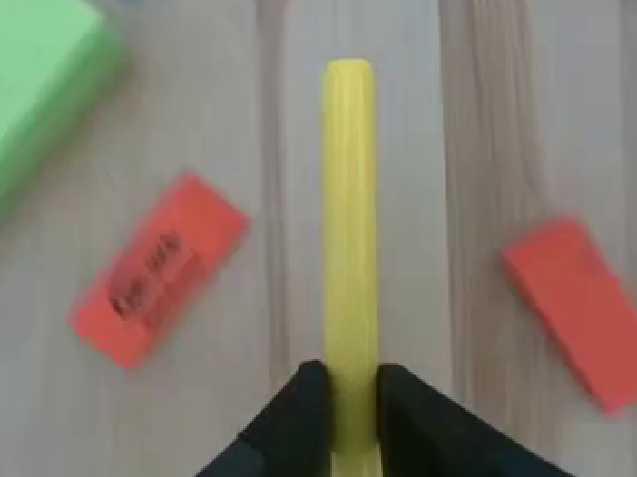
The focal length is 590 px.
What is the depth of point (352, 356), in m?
0.10
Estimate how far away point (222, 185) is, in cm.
15.0
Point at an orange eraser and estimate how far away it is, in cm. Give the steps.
Pixel: (574, 292)
Edges: (556, 335), (623, 291)
Apparent size = sqrt((623 - 556)^2 + (335 - 291)^2) = 80 px
Physical size: about 2.0 cm
Distance = focal length * physical size / apparent size = 590 * 2.0 / 80 = 14.8 cm
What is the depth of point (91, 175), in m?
0.15
